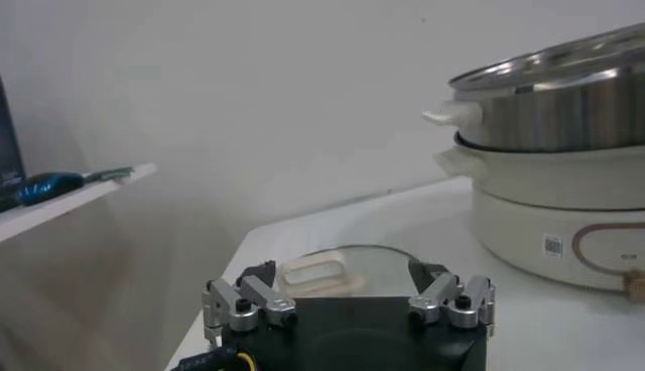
[INFO] the spot at pixel (517, 132) camera depth: 12 inches
[INFO] cover visible: yes
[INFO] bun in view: no
[INFO] camera-to-spot at pixel (22, 211) distance: 18 inches
